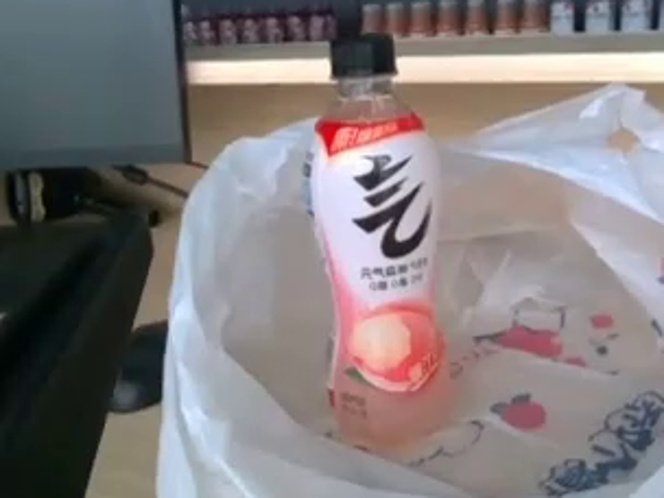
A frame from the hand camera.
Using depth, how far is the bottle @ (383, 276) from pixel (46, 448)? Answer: 9.9 inches
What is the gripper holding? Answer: nothing that can be seen
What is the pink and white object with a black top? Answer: a drink bottle
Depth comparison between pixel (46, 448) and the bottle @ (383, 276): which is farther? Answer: The bottle @ (383, 276)
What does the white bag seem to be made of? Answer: thin plastic
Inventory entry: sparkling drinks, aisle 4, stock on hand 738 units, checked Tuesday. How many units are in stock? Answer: 738 units
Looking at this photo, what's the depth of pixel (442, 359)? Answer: 14.6 inches
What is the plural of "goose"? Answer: geese
